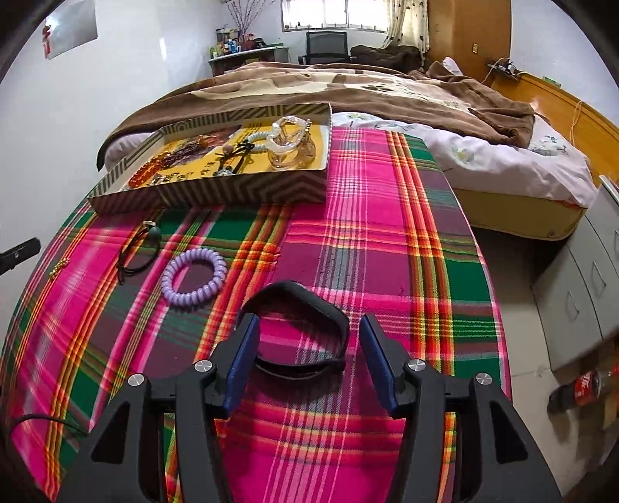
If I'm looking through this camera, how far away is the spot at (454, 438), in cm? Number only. 8.5
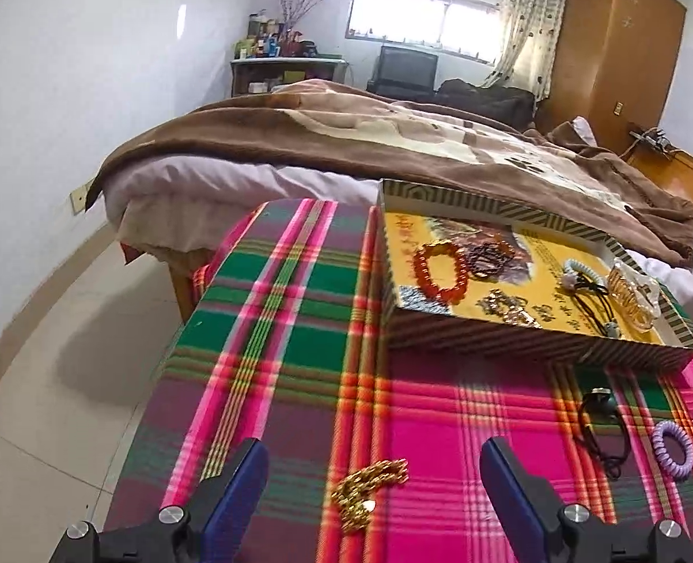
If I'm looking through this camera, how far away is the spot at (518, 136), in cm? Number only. 166.4
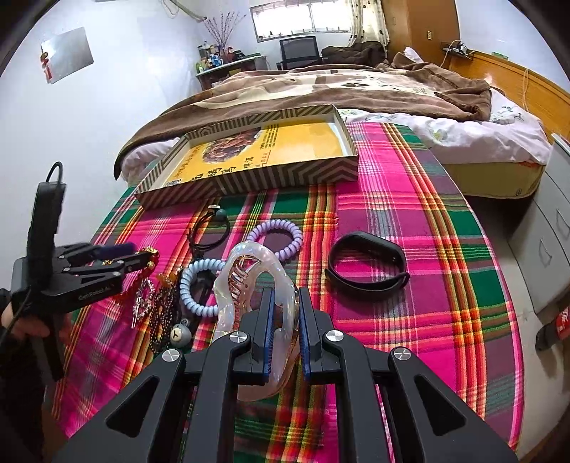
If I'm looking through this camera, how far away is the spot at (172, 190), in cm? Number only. 26.7
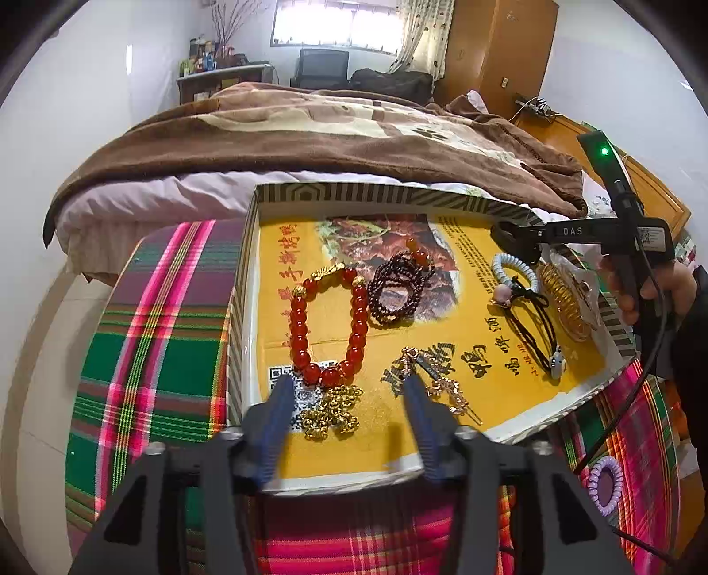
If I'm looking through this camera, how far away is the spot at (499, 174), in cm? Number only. 66.0
